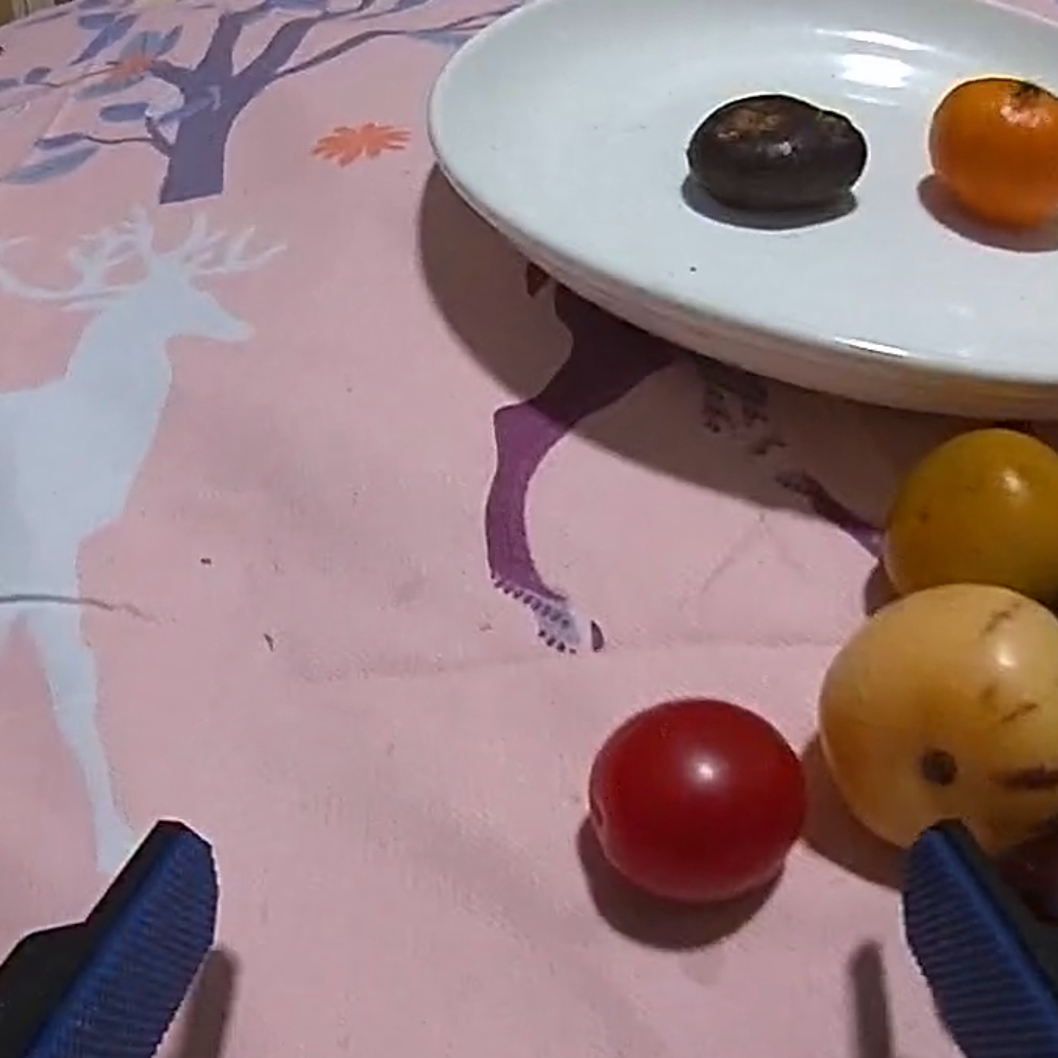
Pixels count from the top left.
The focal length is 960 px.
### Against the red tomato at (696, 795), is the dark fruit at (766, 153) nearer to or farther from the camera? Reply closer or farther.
farther

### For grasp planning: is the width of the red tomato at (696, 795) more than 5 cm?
no

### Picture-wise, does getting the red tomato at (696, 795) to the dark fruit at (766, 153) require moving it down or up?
up

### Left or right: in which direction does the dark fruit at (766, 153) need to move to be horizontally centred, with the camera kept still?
left

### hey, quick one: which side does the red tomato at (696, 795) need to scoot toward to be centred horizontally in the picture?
left

